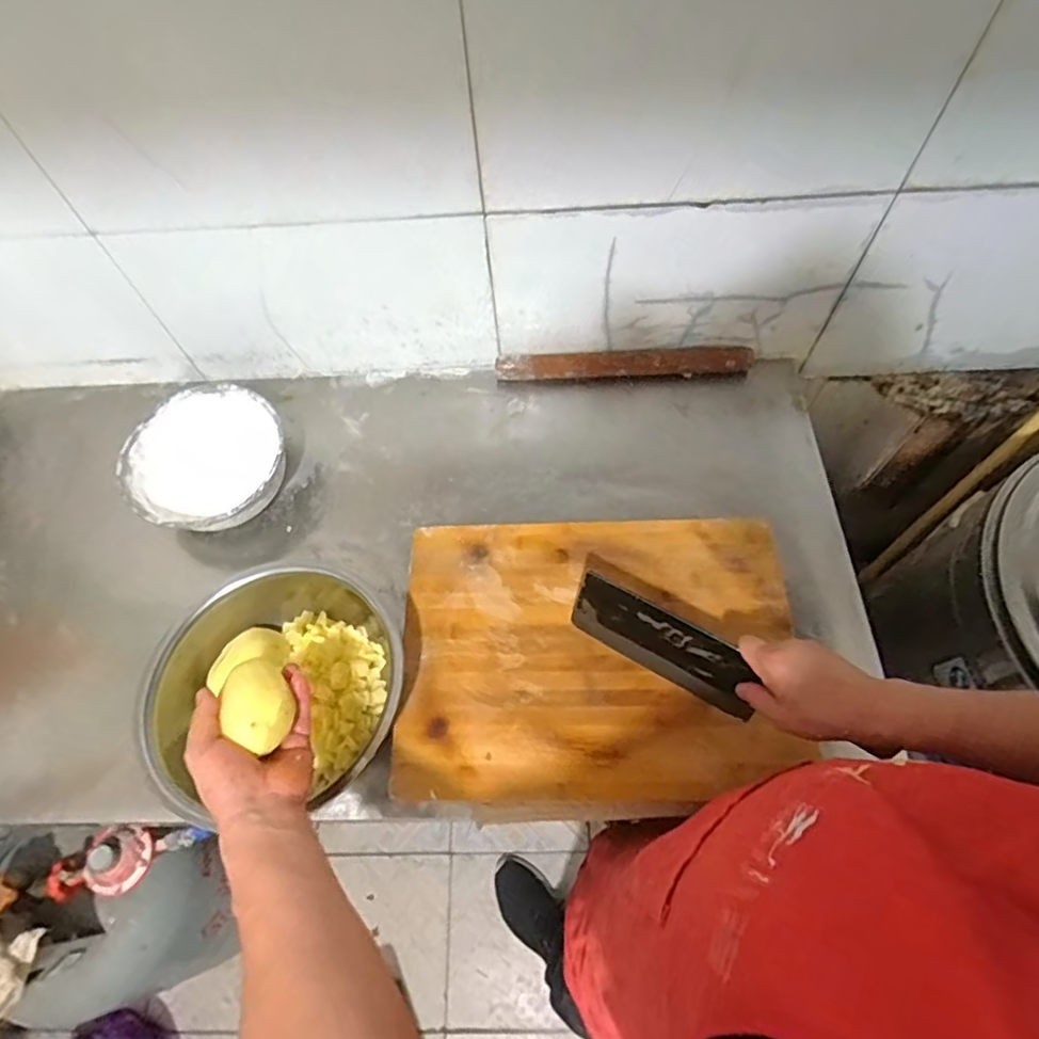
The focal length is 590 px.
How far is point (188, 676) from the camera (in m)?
0.590
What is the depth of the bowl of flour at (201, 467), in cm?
76.9
